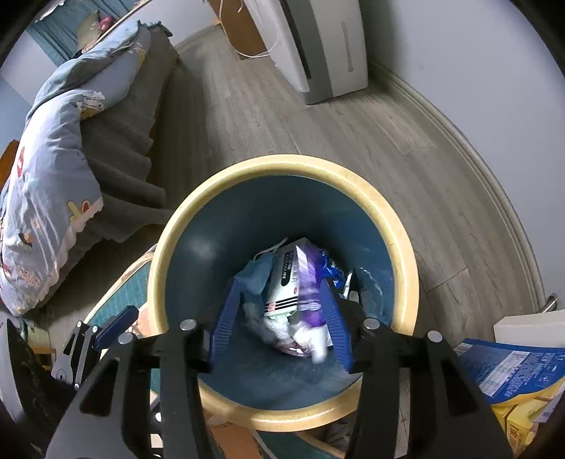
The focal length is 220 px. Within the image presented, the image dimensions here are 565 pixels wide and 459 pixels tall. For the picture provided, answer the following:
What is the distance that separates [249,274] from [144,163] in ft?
1.490

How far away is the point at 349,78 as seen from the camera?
0.526 meters

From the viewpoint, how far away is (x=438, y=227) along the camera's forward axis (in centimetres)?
37.3

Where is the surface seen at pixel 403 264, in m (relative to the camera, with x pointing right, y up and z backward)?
(0.093, -0.024, -0.142)

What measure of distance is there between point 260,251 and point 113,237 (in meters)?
0.391

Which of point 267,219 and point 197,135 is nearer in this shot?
point 267,219

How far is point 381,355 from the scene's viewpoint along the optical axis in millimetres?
60

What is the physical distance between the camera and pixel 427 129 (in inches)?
17.57

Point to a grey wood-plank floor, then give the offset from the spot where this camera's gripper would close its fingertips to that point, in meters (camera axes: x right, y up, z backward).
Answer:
(317,117), offset (0.112, 0.373, -0.441)

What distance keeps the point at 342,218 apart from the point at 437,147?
1.467 feet

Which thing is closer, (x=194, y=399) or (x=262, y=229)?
(x=194, y=399)

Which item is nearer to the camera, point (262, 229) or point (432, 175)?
point (262, 229)

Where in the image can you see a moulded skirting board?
[469, 149]

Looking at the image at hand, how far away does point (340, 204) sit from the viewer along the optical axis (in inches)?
8.28

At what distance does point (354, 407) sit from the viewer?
11.4cm

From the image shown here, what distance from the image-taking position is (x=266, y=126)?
616mm

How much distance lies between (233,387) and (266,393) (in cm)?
3.4

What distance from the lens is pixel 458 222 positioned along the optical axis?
35.8 centimetres

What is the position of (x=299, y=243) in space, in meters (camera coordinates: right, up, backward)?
(0.033, -0.020, -0.355)
